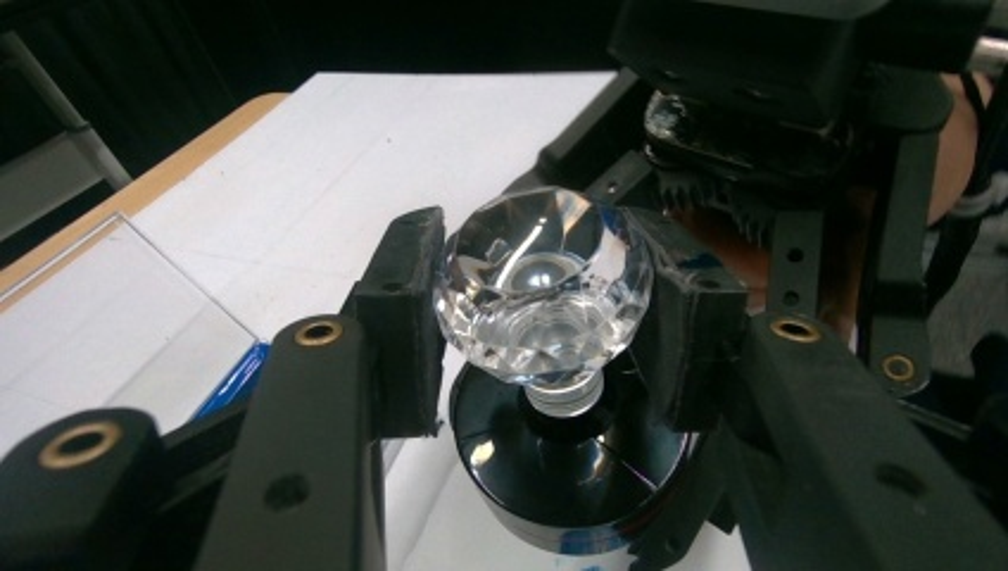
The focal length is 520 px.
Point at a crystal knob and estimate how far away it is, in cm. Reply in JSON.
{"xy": [543, 274], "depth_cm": 8.7}
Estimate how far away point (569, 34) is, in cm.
74.7
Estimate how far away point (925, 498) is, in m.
0.050
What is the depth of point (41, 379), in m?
0.286
